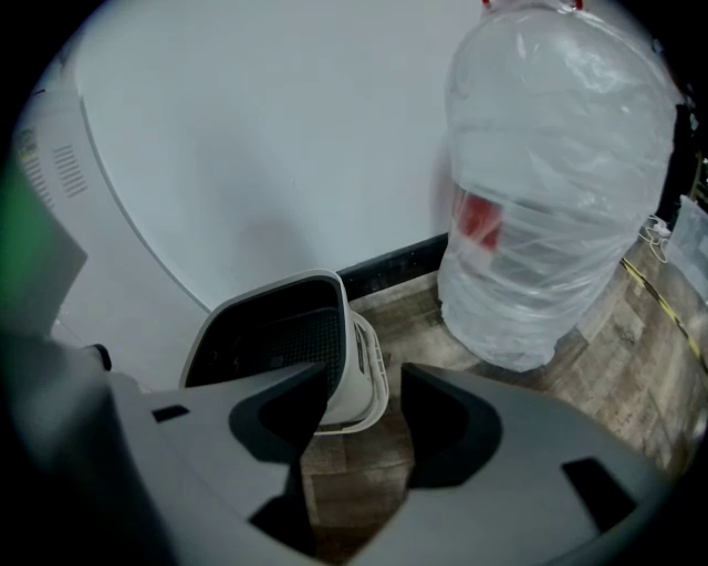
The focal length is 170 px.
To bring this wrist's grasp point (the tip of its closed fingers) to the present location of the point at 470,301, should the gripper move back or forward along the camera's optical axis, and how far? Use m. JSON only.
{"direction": "forward", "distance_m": 0.109}

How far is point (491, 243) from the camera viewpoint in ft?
0.484

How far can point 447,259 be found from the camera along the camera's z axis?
0.245 metres

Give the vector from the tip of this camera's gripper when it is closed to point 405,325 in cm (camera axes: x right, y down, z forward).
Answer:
(11.6, 4.6, 25.7)

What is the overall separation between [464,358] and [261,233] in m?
0.466

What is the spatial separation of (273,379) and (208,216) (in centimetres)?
33.8

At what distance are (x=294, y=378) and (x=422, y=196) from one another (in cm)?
36.2

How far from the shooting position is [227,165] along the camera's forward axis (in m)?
0.197

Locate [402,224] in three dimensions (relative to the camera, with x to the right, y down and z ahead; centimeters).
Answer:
(9.6, -12.3, 34.2)

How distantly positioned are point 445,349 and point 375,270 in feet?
0.765

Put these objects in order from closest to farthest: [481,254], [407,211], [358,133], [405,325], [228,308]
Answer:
[481,254], [358,133], [228,308], [407,211], [405,325]

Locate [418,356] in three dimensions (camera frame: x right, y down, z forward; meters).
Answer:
(0.126, 0.154, 0.314)

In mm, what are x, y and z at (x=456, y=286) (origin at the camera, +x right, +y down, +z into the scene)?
(153, 8, 236)

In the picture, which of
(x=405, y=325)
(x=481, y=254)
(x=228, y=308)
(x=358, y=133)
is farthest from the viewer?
(x=405, y=325)

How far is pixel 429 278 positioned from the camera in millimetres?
420

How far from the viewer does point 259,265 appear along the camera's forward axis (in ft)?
1.082

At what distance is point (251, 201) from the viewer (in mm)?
246

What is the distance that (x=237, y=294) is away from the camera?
361 mm

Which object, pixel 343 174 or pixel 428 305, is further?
pixel 428 305

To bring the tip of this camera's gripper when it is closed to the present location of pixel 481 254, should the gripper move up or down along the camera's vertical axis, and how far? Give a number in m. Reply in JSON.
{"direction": "up", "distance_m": 0.085}

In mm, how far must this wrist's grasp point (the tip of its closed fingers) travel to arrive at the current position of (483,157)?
209

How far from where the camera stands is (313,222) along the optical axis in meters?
0.300

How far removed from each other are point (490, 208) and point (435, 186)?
20.7 cm

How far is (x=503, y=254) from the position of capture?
0.139 m

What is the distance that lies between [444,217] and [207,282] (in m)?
0.579

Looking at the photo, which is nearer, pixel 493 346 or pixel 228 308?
pixel 493 346

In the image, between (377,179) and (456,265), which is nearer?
(456,265)
